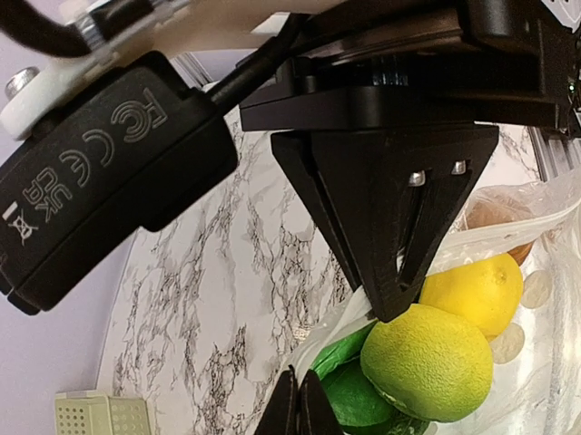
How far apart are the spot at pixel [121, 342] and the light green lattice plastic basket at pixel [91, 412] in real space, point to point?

180 millimeters.

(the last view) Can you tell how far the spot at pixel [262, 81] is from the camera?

60 millimeters.

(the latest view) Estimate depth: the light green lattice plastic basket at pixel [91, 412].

431 millimeters.

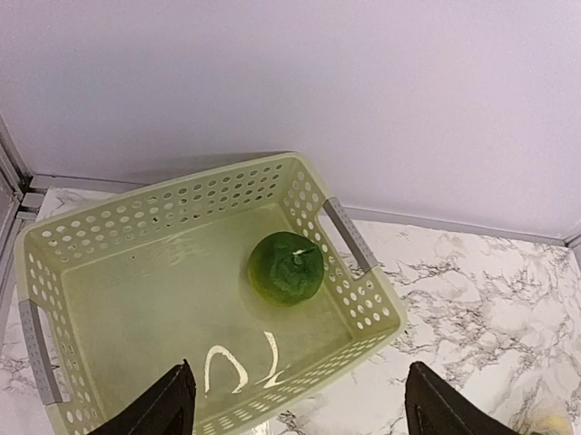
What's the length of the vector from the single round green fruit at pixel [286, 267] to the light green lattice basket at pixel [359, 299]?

83 millimeters.

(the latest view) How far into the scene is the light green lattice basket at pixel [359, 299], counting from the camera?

294 millimeters.

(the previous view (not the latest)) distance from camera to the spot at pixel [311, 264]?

393 millimeters.

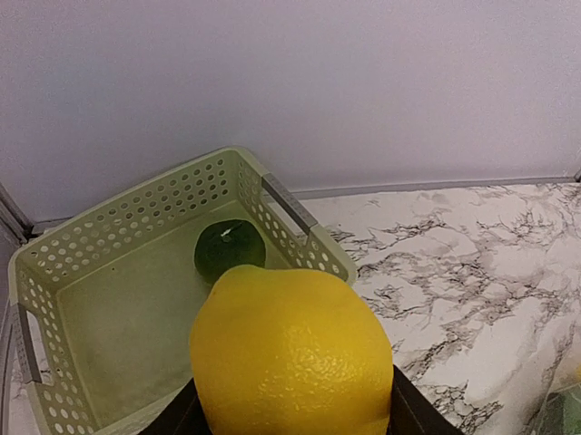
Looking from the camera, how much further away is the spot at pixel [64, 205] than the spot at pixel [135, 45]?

125 millimeters.

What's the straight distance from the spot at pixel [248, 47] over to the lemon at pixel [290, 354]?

291 millimeters.

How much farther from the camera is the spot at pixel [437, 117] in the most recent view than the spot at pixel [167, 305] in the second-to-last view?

93 millimeters.

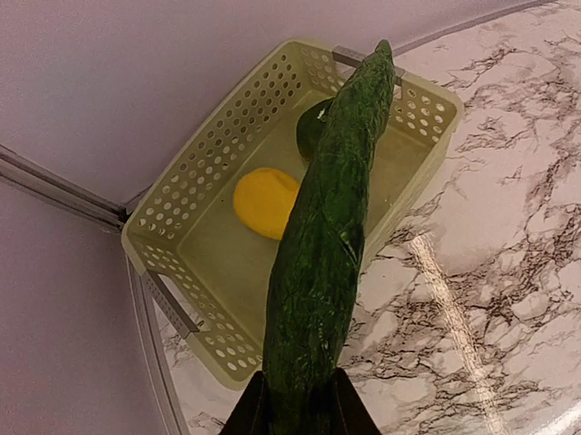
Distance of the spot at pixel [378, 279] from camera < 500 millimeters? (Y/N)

Y.

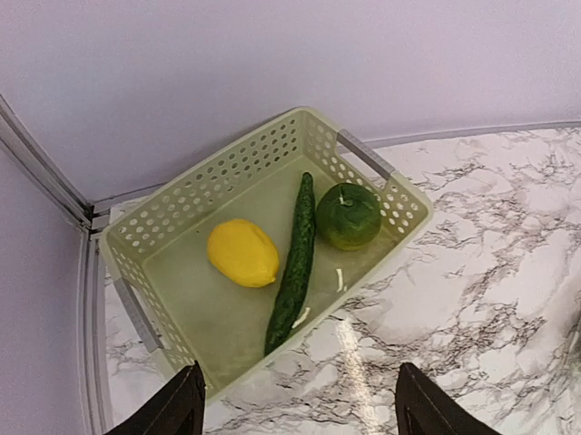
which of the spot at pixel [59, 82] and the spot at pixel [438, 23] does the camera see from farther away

The spot at pixel [438, 23].

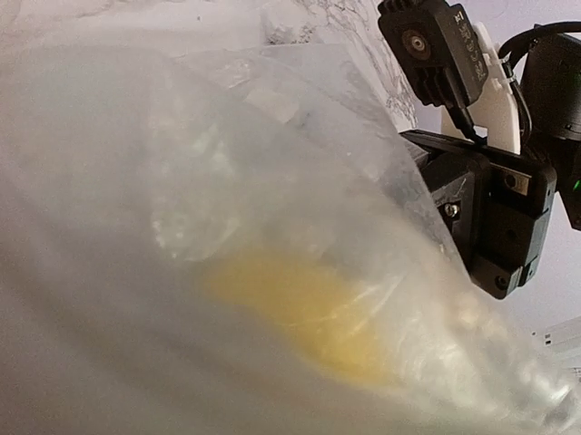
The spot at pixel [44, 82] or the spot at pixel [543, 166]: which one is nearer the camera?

The spot at pixel [44, 82].

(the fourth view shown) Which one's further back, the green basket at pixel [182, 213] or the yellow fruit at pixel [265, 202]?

The green basket.

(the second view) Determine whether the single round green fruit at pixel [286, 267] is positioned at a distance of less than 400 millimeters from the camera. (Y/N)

Y.

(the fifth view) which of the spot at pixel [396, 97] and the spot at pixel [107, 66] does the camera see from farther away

The spot at pixel [396, 97].

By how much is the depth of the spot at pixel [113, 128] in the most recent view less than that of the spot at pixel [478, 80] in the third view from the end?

217 millimeters.

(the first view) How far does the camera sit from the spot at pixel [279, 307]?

385 millimeters.

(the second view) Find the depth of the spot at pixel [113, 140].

286 millimeters.

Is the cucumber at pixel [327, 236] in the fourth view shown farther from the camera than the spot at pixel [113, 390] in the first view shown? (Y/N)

N.

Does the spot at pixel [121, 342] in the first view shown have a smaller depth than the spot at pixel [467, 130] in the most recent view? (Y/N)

N.

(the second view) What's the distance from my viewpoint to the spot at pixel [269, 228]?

355 millimeters.

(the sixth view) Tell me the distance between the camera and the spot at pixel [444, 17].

86 millimeters.

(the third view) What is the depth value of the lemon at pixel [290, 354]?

63 millimeters.

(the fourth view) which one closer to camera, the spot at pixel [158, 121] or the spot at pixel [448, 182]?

The spot at pixel [448, 182].

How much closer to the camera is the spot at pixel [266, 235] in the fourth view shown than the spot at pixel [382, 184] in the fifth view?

73 millimeters.

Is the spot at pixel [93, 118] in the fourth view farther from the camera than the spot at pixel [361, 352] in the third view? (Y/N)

Y.

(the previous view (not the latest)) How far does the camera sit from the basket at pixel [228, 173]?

356 millimeters.

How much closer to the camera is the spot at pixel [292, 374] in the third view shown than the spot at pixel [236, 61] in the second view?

173 millimeters.

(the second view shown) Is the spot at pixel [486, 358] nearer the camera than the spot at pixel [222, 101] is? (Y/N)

N.

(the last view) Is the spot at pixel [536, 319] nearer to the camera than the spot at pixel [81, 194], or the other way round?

The spot at pixel [81, 194].

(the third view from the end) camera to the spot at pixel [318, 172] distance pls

98 millimeters.

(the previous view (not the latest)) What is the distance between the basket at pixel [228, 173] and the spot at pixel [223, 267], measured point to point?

117 millimeters.

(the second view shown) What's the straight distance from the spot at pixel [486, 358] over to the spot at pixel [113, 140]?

553 millimeters.

